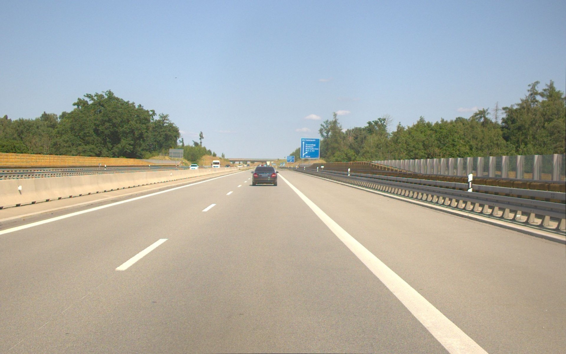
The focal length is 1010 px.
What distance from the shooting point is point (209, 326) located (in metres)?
9.37

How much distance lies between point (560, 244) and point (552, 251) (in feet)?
6.06

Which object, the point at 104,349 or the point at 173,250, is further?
the point at 173,250

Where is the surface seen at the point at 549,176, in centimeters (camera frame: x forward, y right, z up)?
(2926, 776, -9)

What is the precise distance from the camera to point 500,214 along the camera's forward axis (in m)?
28.6

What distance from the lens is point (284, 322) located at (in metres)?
9.63

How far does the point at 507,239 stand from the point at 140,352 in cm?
1349

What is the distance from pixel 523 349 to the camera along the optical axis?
8.31 meters

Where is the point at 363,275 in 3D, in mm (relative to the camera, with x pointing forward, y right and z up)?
(13748, 1120, -1379)

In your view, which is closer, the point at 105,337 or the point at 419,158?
the point at 105,337

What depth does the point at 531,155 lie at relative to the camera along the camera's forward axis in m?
31.3

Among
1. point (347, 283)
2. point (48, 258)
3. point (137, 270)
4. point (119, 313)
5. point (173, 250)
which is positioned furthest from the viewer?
point (173, 250)

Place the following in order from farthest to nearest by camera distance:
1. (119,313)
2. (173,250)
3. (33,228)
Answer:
(33,228)
(173,250)
(119,313)

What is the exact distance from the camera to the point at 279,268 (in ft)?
47.8

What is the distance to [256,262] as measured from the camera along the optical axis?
15.4 m

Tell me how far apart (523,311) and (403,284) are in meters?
2.50

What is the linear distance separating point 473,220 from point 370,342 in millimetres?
18492

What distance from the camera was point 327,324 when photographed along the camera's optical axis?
31.3 feet

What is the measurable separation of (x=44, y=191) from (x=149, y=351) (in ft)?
84.9

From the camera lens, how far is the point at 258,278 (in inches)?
526

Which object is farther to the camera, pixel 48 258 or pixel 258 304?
pixel 48 258

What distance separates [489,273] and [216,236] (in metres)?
8.08

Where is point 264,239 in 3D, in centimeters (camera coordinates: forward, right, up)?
(1992, -32, -130)
